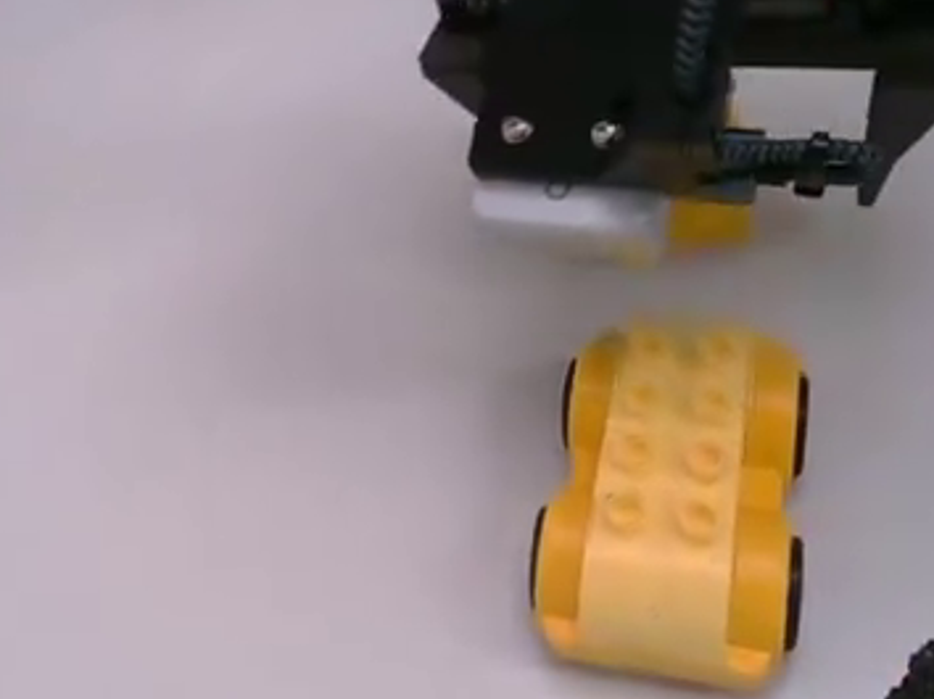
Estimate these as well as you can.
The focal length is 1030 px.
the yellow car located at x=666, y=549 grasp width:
54 mm.
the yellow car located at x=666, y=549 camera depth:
225 mm.
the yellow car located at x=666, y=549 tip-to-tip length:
86 mm.
